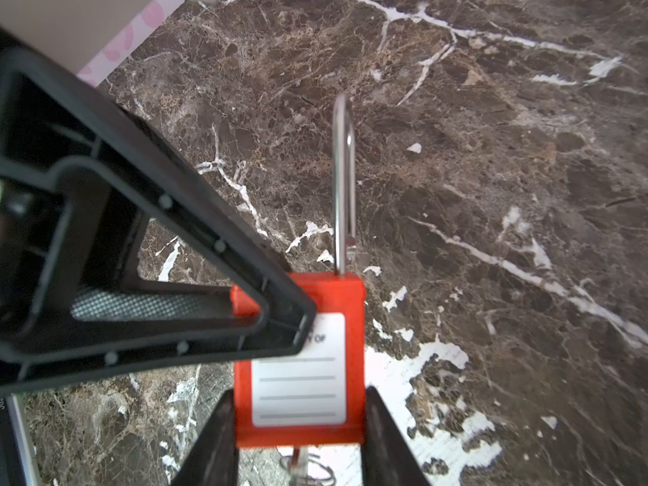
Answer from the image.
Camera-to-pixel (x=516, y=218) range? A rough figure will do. 9 in
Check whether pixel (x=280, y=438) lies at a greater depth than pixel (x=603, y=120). no
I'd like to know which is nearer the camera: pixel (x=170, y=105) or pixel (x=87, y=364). pixel (x=87, y=364)
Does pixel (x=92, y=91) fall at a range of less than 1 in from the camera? no
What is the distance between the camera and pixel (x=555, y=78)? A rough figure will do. 10 in
